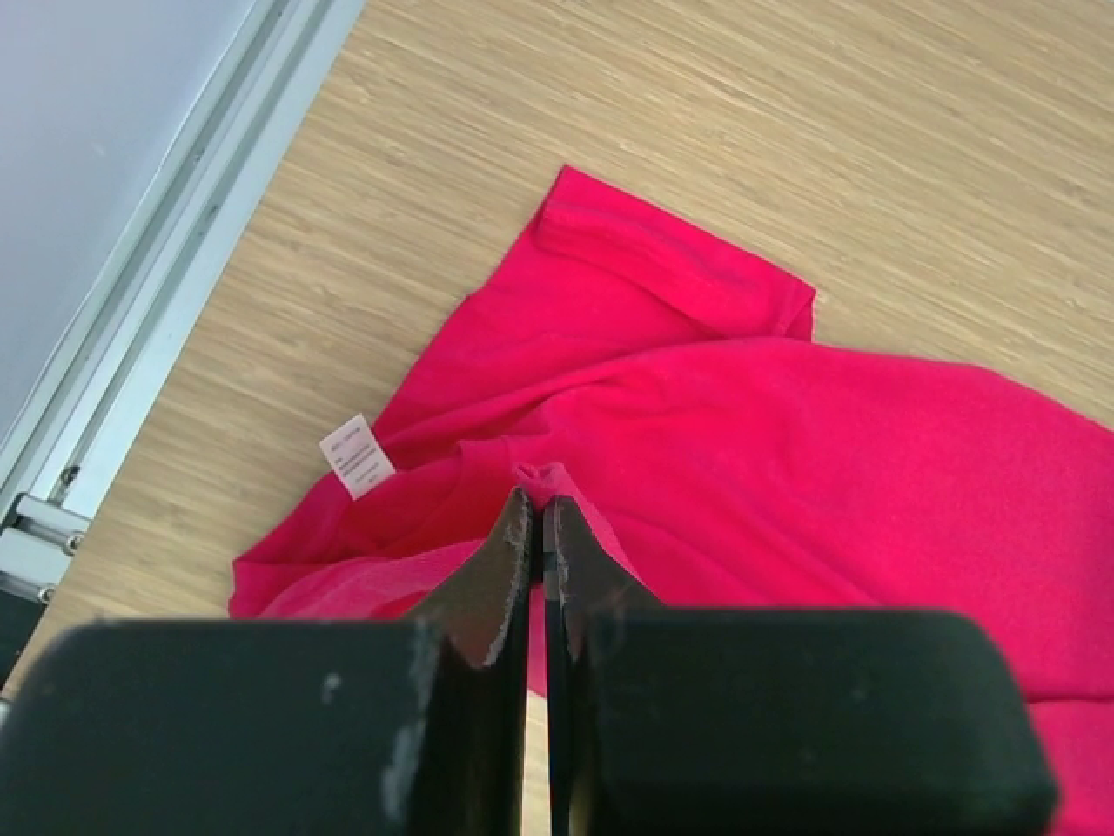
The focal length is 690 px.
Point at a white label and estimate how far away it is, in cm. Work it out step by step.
Pixel: (357, 453)
Edge pixels: (338, 429), (376, 485)
Apparent size = sqrt((376 - 338)^2 + (485 - 429)^2) = 68 px
True size: about 3.5 cm
Depth = focal length * true size / apparent size = 690 * 3.5 / 68 = 35.5 cm
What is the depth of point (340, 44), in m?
0.414
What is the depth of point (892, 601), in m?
0.408
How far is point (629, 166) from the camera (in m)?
0.426
